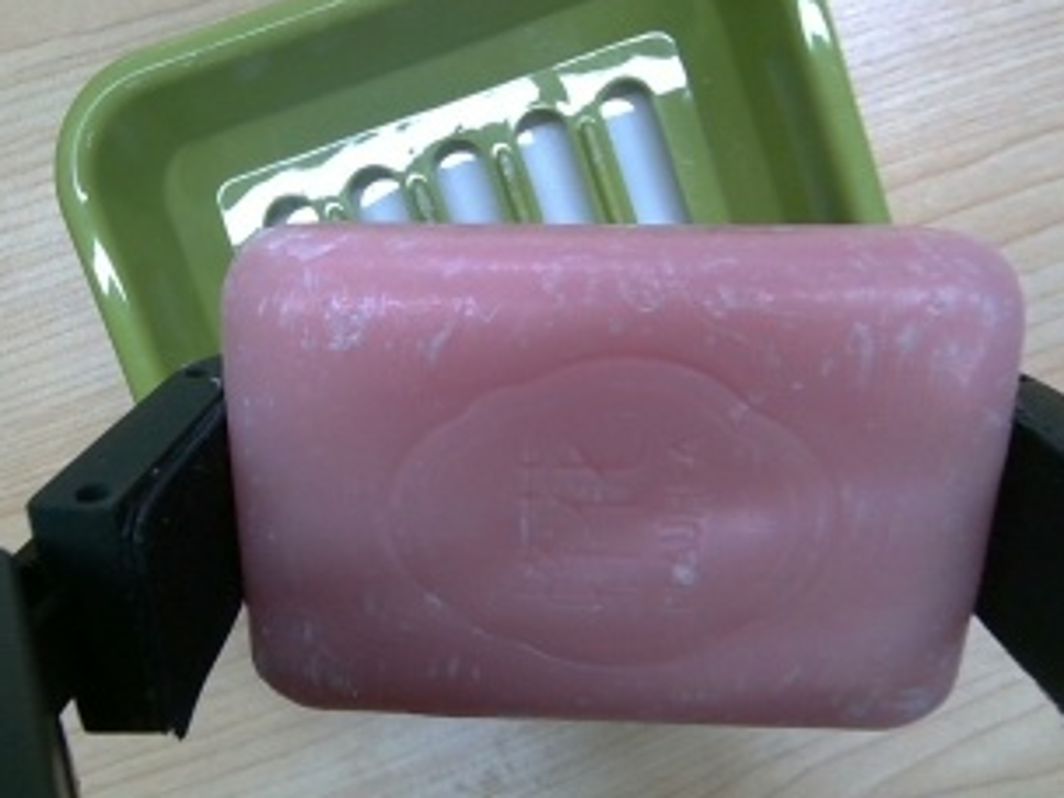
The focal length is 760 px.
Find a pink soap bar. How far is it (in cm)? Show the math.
Position in the image: (621, 446)
Endpoints: (235, 473), (994, 478)
Span in the image = sqrt((994 - 235)^2 + (478 - 473)^2) = 759 px
Real span: about 6.6 cm
Distance from the camera = focal length * real span / span in the image = 760 * 6.6 / 759 = 6.6 cm
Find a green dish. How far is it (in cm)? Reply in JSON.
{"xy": [229, 131], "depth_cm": 14.1}
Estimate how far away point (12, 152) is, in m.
0.16
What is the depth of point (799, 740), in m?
0.17
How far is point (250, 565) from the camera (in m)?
0.07
